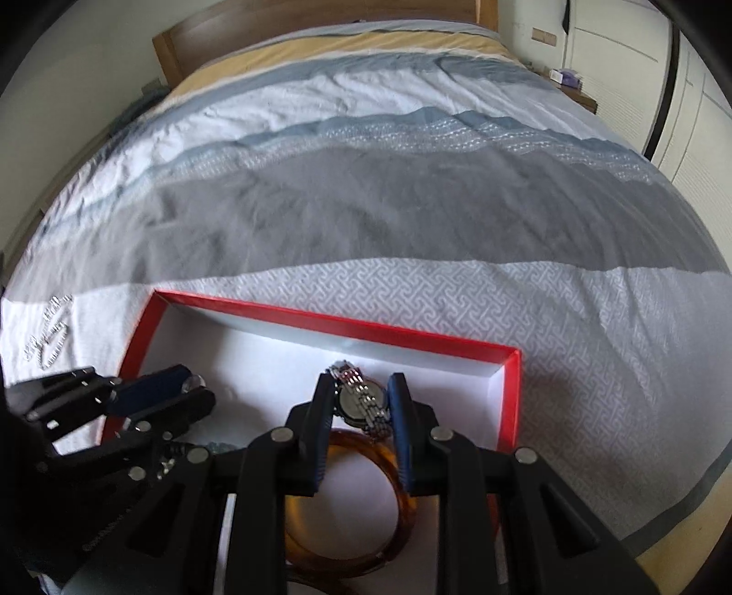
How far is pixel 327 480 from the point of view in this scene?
0.113 meters

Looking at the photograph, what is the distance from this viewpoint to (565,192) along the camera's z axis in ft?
0.621

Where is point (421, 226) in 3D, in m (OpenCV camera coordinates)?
(0.039, -0.055, 0.180)

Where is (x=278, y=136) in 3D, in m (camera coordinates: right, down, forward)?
(-0.104, -0.215, 0.294)

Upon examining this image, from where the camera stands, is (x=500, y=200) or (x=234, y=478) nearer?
(x=234, y=478)

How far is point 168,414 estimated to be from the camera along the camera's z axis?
10.5cm

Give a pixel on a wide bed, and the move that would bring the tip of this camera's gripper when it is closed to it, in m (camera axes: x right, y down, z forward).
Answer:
[366, 192], offset (0.002, -0.126, 0.077)

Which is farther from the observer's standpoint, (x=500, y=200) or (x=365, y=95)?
(x=365, y=95)

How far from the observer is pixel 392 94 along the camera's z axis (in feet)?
1.132

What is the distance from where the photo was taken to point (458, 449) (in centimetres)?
7.0

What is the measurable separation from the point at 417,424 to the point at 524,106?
525mm

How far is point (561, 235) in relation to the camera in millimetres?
165

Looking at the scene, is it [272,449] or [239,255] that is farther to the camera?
[239,255]

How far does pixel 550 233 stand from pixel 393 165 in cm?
14.3

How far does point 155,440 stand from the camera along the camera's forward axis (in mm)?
88

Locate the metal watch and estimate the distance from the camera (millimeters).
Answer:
(361, 398), 114 millimeters

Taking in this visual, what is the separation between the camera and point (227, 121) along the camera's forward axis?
379 mm

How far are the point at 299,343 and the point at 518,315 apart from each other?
120mm

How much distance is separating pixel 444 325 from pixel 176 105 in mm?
1258
